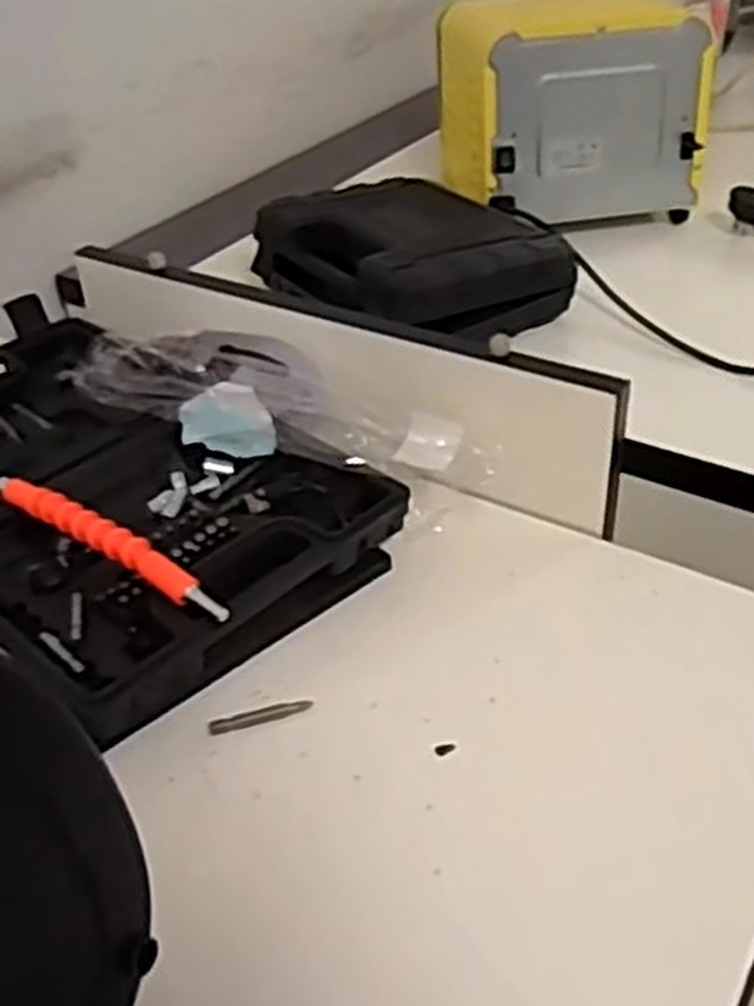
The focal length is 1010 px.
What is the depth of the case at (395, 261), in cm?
75.2
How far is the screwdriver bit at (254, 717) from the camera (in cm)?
46.5
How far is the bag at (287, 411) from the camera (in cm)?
59.3
